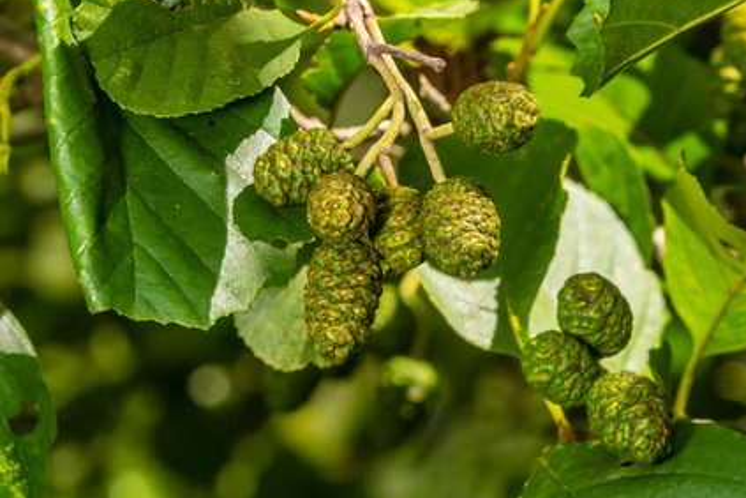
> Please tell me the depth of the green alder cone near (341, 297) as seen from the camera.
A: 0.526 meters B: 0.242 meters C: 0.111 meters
B
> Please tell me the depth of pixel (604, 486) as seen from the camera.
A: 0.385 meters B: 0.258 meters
B
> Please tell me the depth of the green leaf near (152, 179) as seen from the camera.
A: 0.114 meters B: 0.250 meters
B
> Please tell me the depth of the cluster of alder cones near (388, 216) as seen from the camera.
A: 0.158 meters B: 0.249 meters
B
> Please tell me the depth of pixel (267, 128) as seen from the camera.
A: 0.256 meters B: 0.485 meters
A
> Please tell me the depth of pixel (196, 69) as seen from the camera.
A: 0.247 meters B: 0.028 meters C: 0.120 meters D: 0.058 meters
A
